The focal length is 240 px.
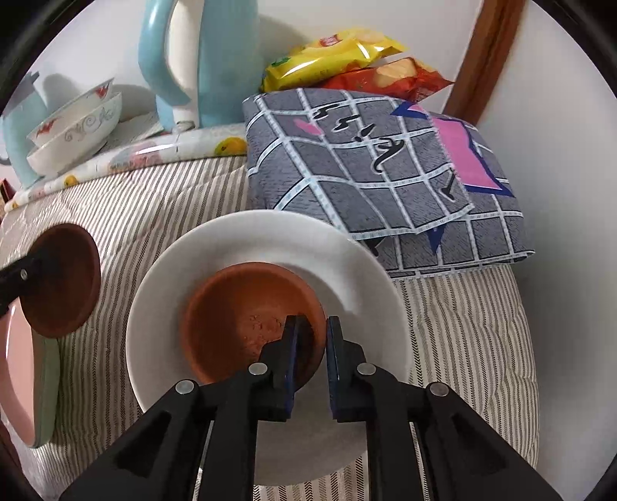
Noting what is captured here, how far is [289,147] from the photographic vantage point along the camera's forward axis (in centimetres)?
14.3

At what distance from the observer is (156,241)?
0.551 feet

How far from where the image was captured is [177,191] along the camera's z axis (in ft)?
0.638

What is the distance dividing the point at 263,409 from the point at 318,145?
0.167 meters

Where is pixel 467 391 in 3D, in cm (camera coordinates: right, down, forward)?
(11.8, 9.9, 13.3)

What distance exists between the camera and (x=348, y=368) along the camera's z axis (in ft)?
0.263

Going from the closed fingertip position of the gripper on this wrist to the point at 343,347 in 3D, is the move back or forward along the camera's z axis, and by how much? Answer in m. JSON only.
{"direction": "back", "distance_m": 0.038}

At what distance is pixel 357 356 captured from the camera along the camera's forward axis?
0.086 m

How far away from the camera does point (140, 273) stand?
150 mm

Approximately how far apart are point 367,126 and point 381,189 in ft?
0.213

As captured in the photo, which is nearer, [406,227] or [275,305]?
[275,305]

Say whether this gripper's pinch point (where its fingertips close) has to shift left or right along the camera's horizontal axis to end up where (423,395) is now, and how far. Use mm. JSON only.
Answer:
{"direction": "right", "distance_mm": 36}

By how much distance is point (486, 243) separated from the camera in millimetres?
174

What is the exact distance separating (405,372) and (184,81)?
0.297m

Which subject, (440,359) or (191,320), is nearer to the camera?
(191,320)

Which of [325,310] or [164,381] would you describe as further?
[325,310]

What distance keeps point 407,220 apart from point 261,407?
16.0cm

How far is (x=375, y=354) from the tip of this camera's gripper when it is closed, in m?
0.041

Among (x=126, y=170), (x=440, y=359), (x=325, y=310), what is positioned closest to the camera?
(x=325, y=310)

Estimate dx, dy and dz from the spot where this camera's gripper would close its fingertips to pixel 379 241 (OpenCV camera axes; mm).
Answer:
(48, -53, 42)

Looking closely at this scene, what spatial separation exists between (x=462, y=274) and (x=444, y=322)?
0.053 meters

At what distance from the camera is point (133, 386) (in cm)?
6.5

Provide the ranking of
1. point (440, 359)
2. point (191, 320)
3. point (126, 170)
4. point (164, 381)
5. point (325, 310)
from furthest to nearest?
1. point (126, 170)
2. point (440, 359)
3. point (325, 310)
4. point (191, 320)
5. point (164, 381)

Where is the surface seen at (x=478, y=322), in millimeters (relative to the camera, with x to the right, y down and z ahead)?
(143, 52, 164)

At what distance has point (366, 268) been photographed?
0.109 metres

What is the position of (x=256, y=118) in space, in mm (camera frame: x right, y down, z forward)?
(-46, -116, 162)

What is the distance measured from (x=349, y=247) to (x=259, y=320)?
0.062 meters
